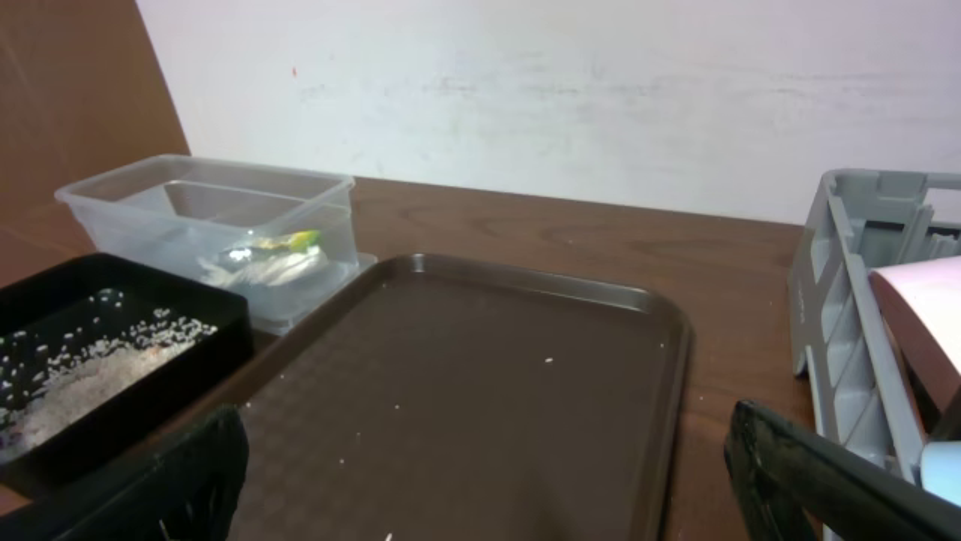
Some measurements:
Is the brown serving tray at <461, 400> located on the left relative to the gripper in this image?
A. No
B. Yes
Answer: B.
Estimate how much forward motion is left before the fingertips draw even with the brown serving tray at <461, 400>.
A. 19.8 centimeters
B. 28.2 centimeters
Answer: A.
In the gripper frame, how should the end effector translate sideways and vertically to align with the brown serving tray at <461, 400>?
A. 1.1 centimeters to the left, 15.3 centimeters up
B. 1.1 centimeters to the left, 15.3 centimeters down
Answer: B.
